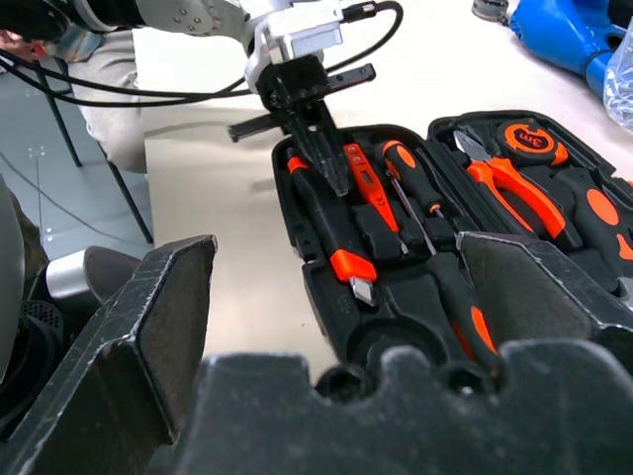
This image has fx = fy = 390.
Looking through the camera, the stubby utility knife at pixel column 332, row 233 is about 27.1 centimetres away.
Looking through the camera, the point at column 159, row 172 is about 33.5 centimetres away.
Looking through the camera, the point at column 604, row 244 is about 27.7 centimetres away.
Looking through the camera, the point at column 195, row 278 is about 8.3 centimetres away.
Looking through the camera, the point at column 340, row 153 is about 29.4 centimetres away.
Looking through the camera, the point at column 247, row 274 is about 27.1 centimetres away.
